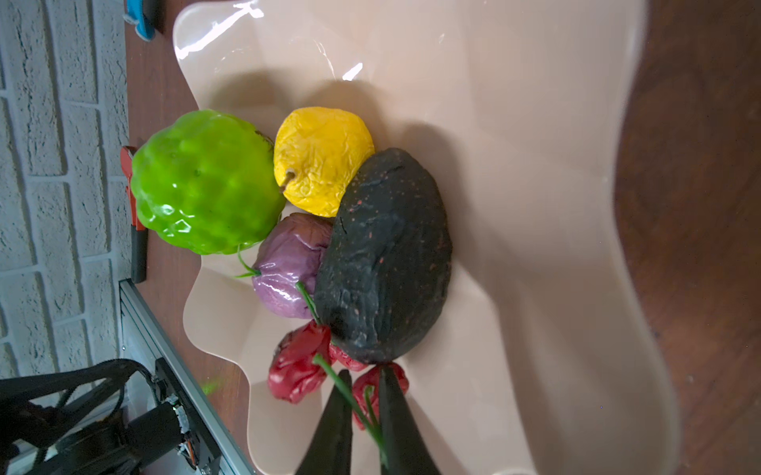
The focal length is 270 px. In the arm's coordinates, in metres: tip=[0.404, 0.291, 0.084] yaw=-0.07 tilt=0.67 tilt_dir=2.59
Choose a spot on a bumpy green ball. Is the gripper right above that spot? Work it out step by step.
Bumpy green ball: at (210, 198)
Spot straight below the gripper: (384, 361)
Error right in the image ≈ -0.084 m
Error up in the image ≈ 0.058 m
Image right, in the arm's axes = (cos(yaw), sin(yaw)) = (cos(-0.07), sin(-0.07)) = (0.998, -0.070)
Image up, in the arm's axes = (-sin(yaw), cos(yaw)) = (0.070, 0.998)
Move = error right * image right + error up * image up = -0.084 * (0.998, -0.070) + 0.058 * (0.070, 0.998) = (-0.080, 0.064) m
Goal = tip + move = (0.404, 0.291) + (-0.080, 0.064) = (0.324, 0.355) m
Length of the move = sqrt((-0.080)^2 + 0.064^2) = 0.102 m
Lined up (within 0.02 m)? 0.102 >= 0.02, so no
